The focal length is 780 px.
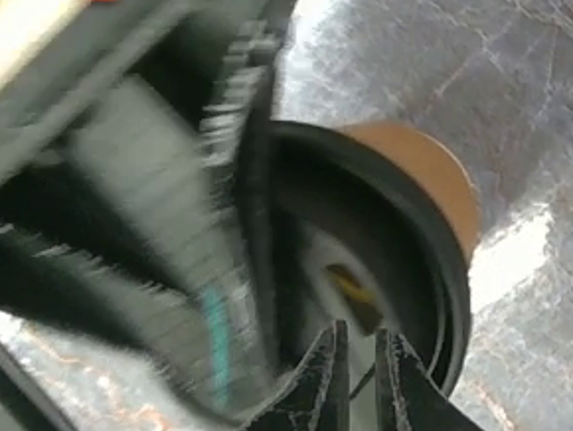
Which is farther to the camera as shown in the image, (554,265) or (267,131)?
(554,265)

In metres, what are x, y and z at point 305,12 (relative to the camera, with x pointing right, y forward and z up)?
(0.007, 0.264, 0.068)

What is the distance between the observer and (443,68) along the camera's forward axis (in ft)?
0.823

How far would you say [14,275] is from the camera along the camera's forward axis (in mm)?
153

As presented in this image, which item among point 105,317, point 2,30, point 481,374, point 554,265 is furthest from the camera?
point 481,374

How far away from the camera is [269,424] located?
10.0cm

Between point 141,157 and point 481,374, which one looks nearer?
point 141,157

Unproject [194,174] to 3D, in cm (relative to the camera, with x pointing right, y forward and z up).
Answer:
(-1.5, 12.8, 0.6)

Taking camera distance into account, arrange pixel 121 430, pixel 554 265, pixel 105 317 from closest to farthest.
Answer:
pixel 105 317
pixel 554 265
pixel 121 430

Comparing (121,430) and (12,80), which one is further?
(121,430)

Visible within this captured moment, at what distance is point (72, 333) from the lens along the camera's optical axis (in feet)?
0.526

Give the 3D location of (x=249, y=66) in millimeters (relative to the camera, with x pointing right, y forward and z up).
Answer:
(-5, 113, 21)

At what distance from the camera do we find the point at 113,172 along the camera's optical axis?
0.437 feet

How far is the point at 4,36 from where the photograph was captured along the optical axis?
9.7 centimetres

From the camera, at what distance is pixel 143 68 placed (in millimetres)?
118

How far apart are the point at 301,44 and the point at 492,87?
0.221 feet

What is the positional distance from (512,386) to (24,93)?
218 mm

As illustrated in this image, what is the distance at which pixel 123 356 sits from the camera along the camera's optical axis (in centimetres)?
33.7

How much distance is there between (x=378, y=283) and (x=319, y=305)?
0.048 feet

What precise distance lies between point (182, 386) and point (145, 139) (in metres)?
0.069

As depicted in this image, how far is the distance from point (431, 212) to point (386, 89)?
0.346 feet

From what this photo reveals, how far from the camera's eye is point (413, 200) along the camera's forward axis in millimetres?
163
